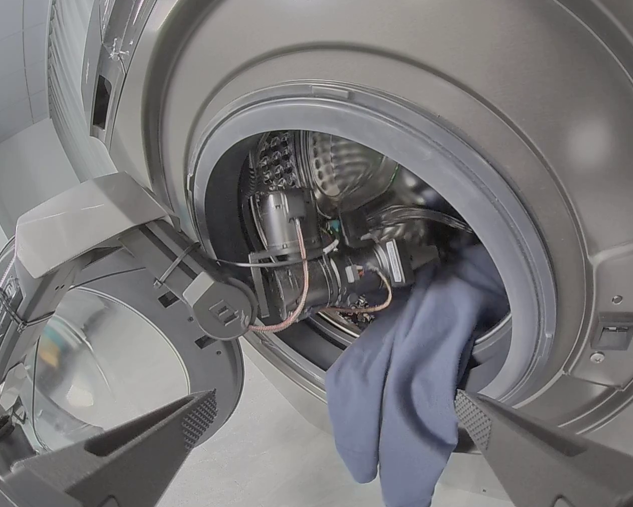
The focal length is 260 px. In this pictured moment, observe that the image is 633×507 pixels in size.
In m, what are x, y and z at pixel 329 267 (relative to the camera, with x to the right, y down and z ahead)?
(0.012, 0.013, 0.242)

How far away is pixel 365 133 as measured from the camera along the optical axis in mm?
104

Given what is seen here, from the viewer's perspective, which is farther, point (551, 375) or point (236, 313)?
point (236, 313)

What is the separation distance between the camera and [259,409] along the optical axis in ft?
2.316

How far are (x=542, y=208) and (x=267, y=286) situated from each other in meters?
0.212

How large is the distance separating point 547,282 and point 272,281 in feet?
0.672

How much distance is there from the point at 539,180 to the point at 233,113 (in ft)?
0.524

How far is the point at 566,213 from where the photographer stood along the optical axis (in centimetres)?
7.6

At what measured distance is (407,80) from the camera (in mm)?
87

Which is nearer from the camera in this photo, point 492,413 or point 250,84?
point 492,413

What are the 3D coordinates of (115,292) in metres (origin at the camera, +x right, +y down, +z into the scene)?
(-0.257, 0.048, 0.283)

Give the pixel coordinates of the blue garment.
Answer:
(400, 380)

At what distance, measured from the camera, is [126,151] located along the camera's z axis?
0.858 ft

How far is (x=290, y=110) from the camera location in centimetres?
11.8

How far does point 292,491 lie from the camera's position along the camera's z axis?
453mm

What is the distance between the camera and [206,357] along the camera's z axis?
33.8cm

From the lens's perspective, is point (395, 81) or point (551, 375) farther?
point (551, 375)

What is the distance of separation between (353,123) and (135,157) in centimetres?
27.4
